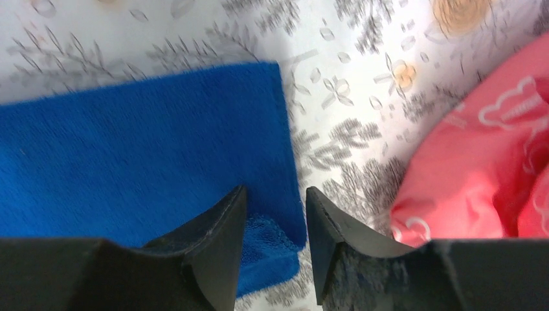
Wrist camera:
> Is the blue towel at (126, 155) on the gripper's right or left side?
Left.
